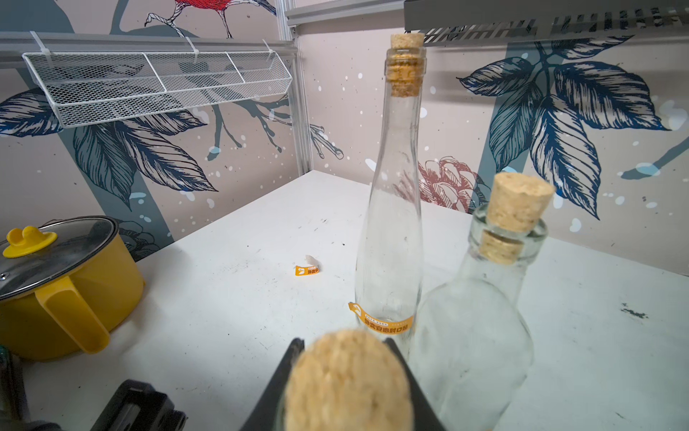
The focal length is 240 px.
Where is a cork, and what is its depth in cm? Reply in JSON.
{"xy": [520, 193], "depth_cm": 9.7}
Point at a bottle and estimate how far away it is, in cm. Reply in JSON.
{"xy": [472, 346], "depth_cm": 12.9}
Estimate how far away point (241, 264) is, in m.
0.47
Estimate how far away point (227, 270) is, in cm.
46.1
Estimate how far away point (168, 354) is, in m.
0.33
